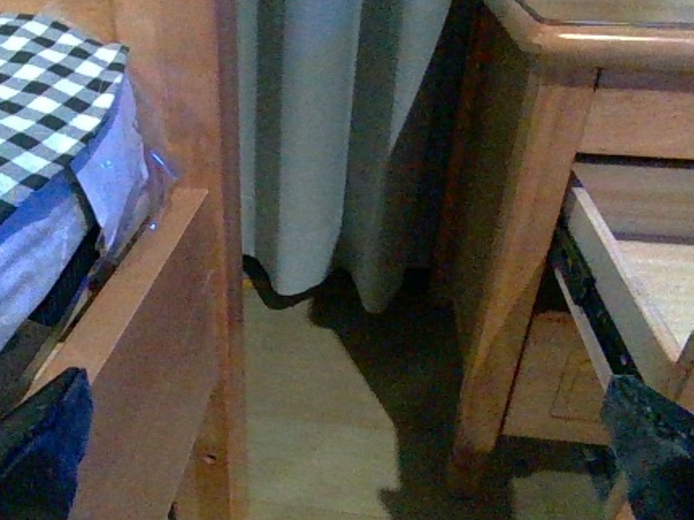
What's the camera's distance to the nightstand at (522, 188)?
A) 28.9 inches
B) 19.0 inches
B
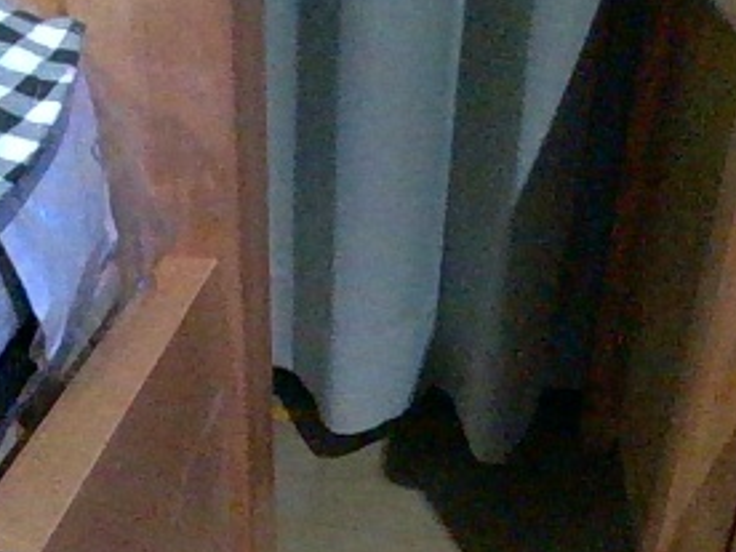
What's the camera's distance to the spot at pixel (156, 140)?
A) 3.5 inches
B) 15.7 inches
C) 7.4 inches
B
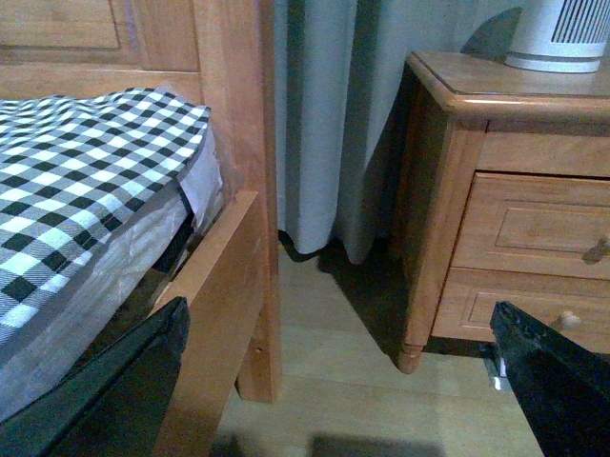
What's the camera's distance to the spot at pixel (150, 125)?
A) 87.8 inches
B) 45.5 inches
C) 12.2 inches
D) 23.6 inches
C
